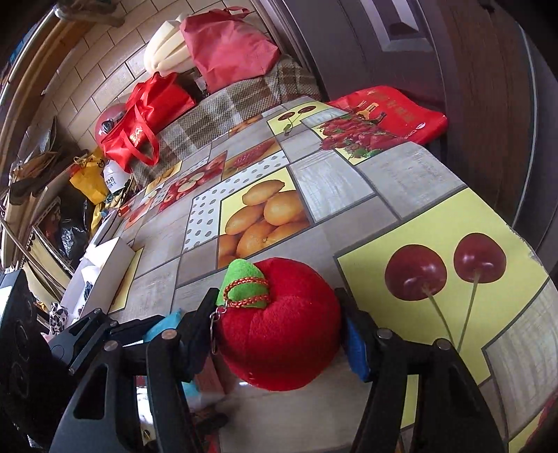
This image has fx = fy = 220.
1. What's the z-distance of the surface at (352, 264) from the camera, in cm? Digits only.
13.4
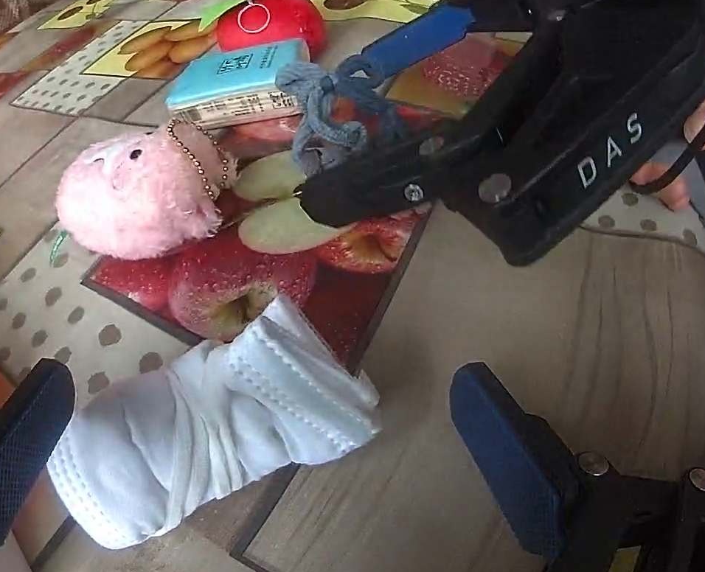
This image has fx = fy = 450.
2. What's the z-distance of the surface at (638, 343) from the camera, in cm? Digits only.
13.8
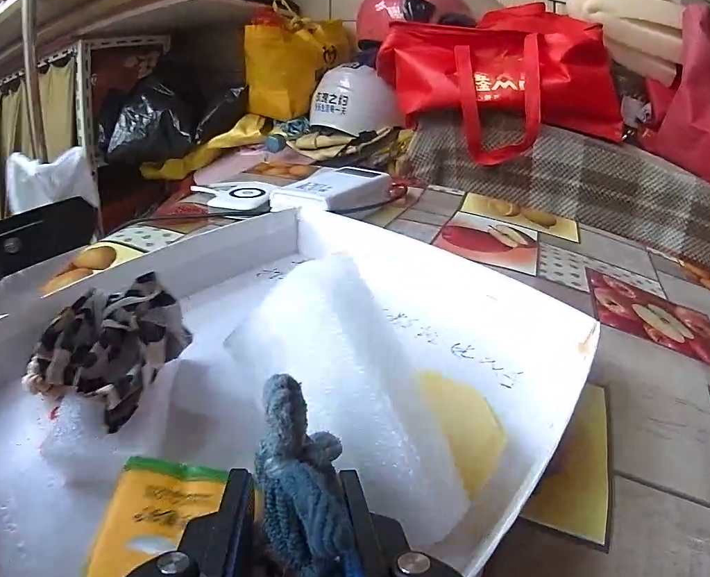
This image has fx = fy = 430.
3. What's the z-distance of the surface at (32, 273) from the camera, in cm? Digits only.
11.4
